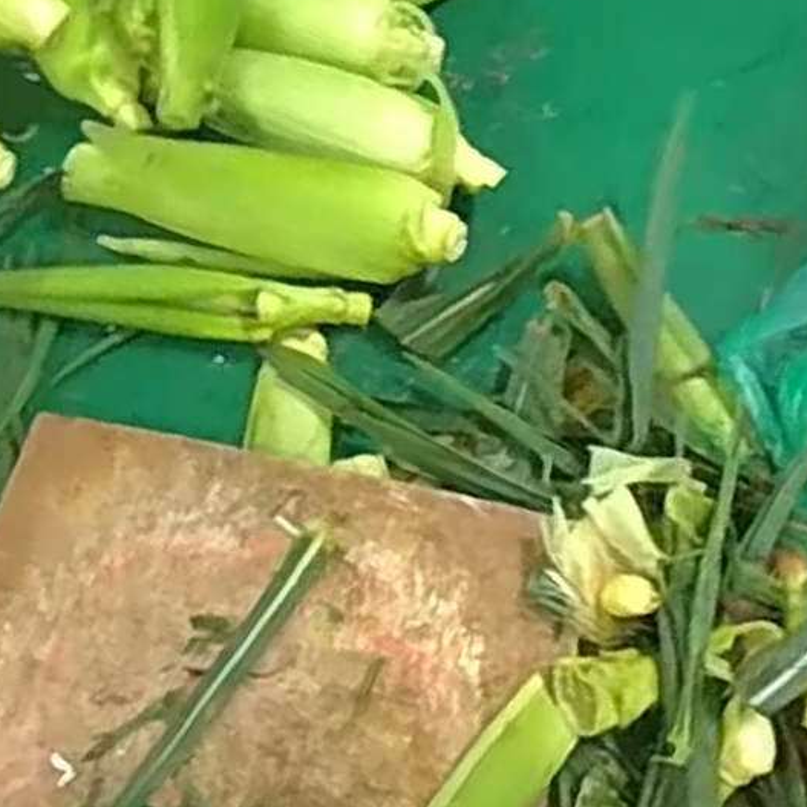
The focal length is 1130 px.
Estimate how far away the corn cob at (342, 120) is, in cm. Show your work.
Opposite edges: (216, 99), (505, 174)
Actual size ≈ 16.9 cm
Size in the image = √((505 − 216)² + (174 − 99)²) = 299 px
Depth = focal length × actual size / size in the image = 1130 × 16.9 / 299 = 63.9 cm
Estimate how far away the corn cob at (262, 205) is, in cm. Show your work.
Opposite edges: (61, 179), (466, 243)
Actual size ≈ 22.4 cm
Size in the image = √((466 − 61)² + (243 − 179)²) = 410 px
Depth = focal length × actual size / size in the image = 1130 × 22.4 / 410 = 61.7 cm
